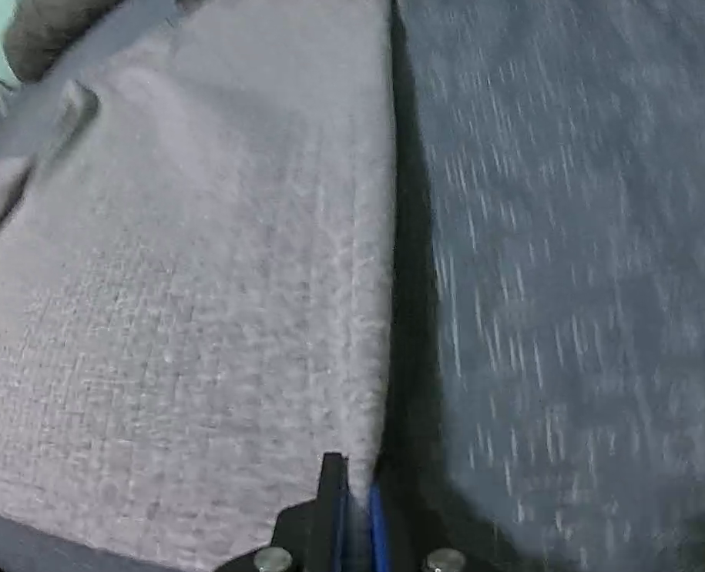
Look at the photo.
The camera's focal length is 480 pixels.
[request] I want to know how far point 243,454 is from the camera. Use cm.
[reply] 15.2 cm
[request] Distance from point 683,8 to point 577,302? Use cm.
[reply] 19.4 cm
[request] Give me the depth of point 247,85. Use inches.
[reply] 12.4 in
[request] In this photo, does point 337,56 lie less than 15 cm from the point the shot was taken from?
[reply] no
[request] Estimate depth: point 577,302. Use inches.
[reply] 5.3 in
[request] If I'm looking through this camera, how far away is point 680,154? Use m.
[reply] 0.139 m
